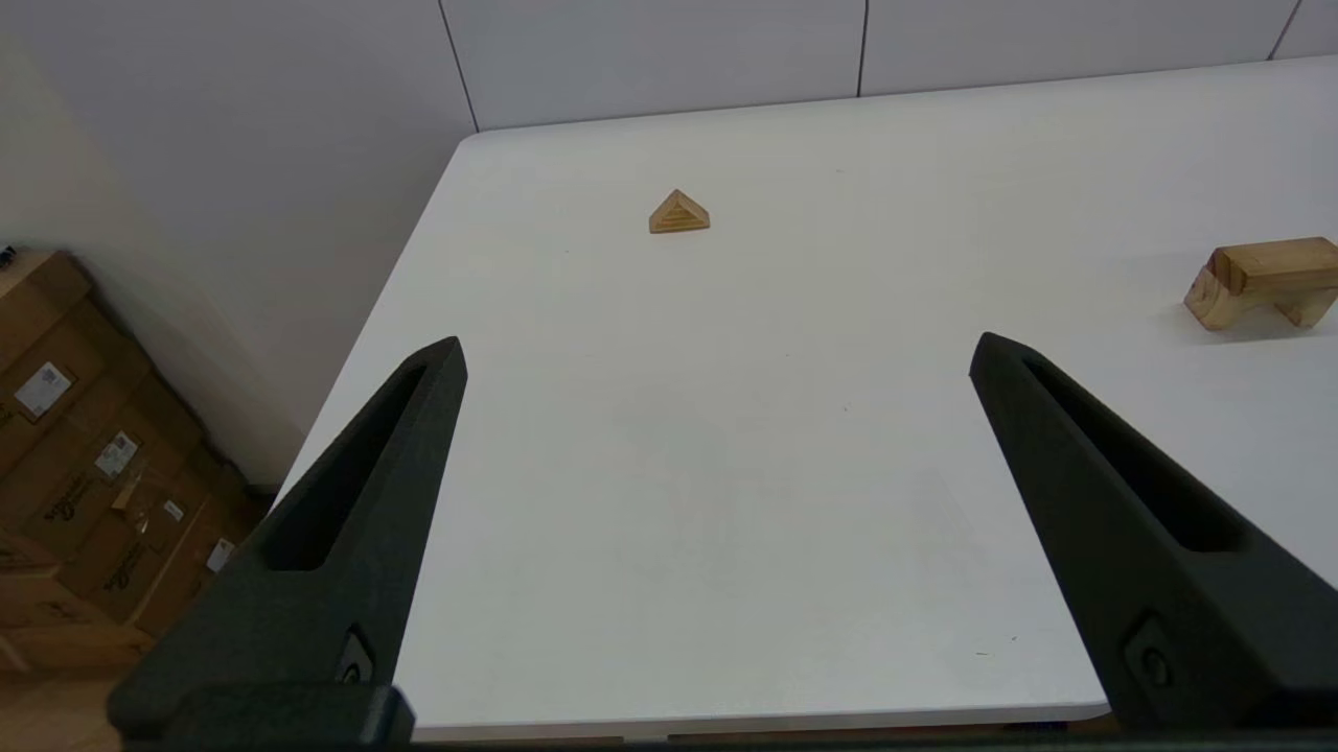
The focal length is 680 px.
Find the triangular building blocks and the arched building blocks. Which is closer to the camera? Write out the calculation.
Triangular building blocks: at (678, 214), depth ≈ 52.8 cm
Arched building blocks: at (1223, 303), depth ≈ 38.7 cm
Comparison: 38.7 < 52.8
Answer: arched building blocks
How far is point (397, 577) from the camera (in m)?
0.085
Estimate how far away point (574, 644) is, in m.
0.300
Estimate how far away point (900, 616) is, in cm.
29.5
